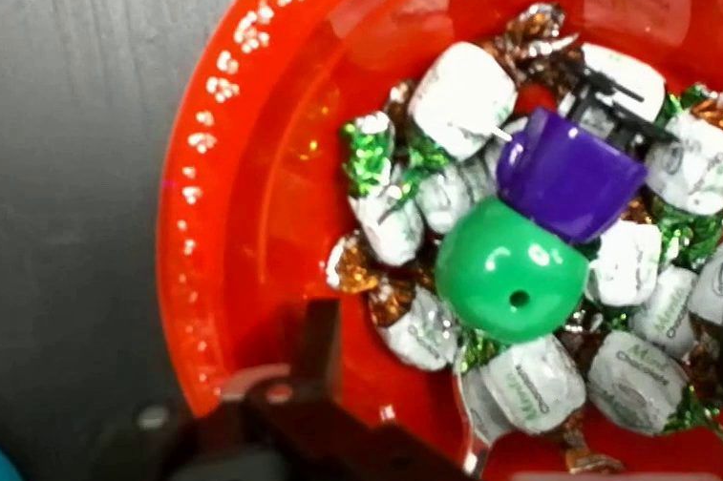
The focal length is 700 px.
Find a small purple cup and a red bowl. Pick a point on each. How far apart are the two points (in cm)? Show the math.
Small purple cup: pixel (573, 180), depth ≈ 14.5 cm
Red bowl: pixel (278, 215), depth ≈ 15.4 cm
Difference in the image plane ≈ 6.3 cm
Depth difference = 15.4 - 14.5 = 0.9 cm
Distance = √(difference in the image plane² + depth difference²) = √(6.3² + 0.9²) = 6.4 cm
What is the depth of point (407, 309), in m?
0.173
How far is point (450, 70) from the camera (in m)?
0.152
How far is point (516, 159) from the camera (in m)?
0.152
